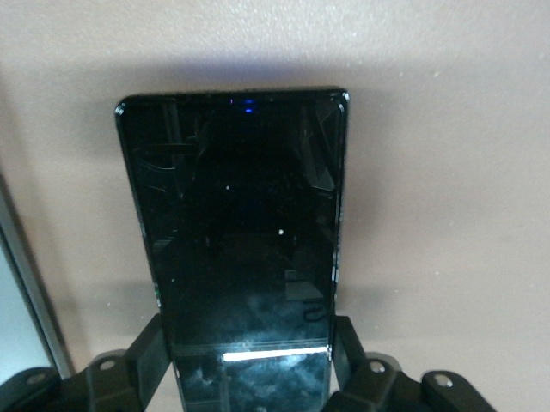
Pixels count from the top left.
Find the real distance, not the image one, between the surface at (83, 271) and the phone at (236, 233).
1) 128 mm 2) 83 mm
2)
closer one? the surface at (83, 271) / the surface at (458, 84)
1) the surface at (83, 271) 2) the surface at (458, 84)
2)
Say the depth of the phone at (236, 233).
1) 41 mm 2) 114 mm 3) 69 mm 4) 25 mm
2)
